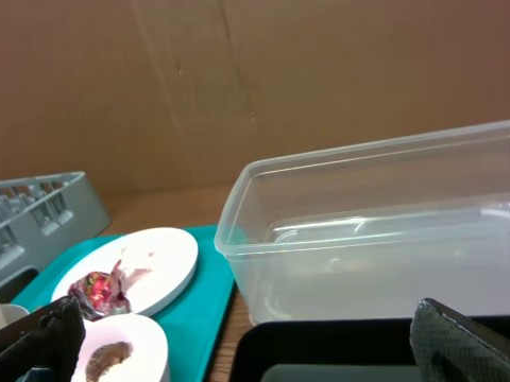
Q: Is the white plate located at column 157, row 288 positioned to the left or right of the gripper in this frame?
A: Easy: left.
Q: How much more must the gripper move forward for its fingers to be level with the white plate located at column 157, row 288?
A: Around 254 millimetres forward.
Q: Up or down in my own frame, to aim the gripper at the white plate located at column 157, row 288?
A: You'd move down.
